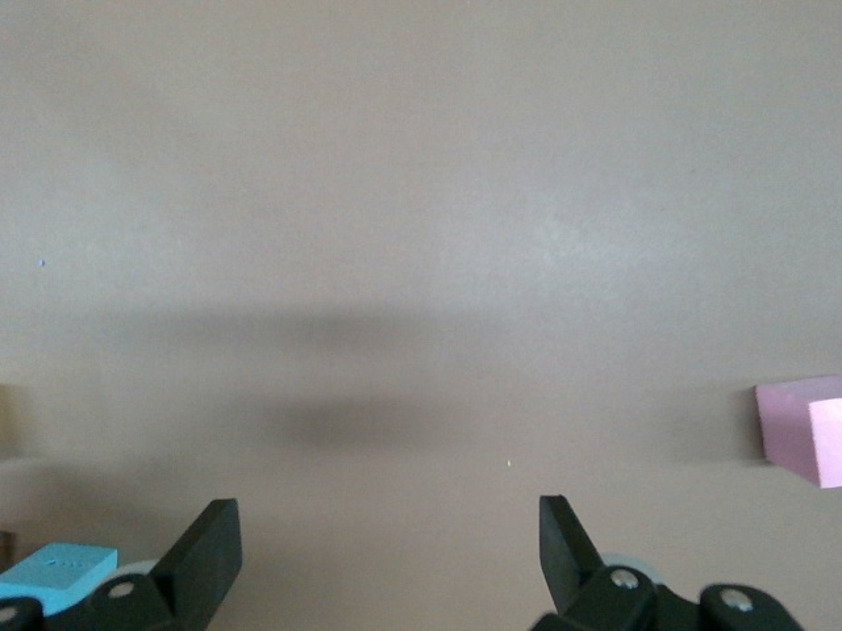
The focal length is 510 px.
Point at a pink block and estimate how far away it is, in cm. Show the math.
Location: (799, 410)
Edge pixels: (799, 381), (799, 473)
Size in pixels = 473 − 381 = 92 px
True size ≈ 6.5 cm
Distance = focal length × true size ÷ size in pixels = 510 × 6.5 ÷ 92 = 36.0 cm
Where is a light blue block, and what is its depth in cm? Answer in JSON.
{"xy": [62, 572], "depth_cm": 39.3}
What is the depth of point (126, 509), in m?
0.426
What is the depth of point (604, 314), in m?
0.394
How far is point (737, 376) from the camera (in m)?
0.391
